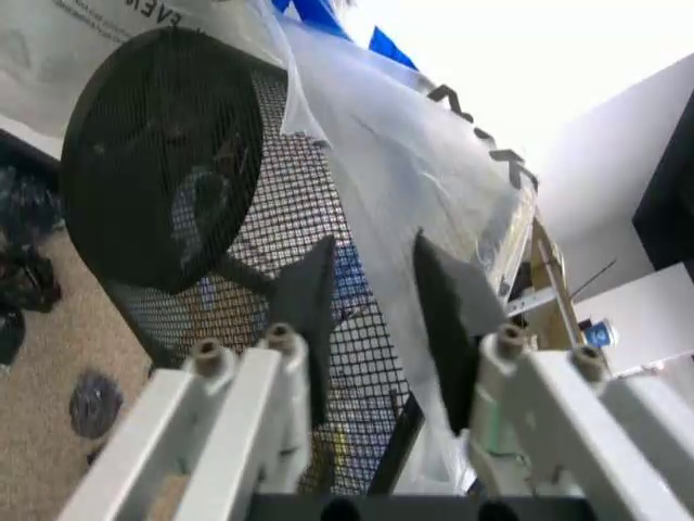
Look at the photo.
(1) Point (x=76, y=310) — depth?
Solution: I'd say 44.7 cm.
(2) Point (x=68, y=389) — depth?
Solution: I'd say 41.6 cm.
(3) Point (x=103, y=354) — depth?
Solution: I'd say 46.2 cm.
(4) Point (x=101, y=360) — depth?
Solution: I'd say 45.8 cm.
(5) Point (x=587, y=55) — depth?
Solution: I'd say 49.0 cm.
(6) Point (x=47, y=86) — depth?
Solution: I'd say 25.3 cm.
